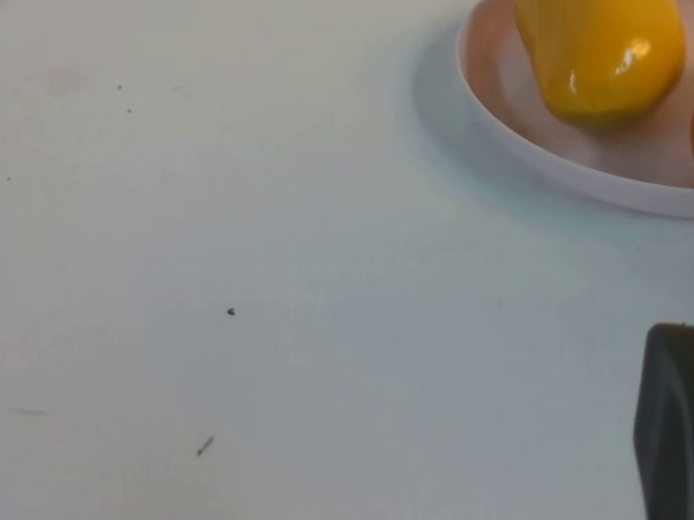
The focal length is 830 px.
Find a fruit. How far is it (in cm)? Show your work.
Pixel: (597, 11)
Edges: (529, 51), (675, 1)
Size in the image = sqrt((675 - 529)^2 + (51 - 1)^2) = 154 px
Actual size ≈ 5.6 cm
Depth = focal length * actual size / size in the image = 830 * 5.6 / 154 = 30.2 cm
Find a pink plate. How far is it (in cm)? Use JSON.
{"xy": [640, 168], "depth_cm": 32.2}
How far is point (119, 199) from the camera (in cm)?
32.8
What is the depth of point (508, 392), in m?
0.255
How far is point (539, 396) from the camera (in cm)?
25.3
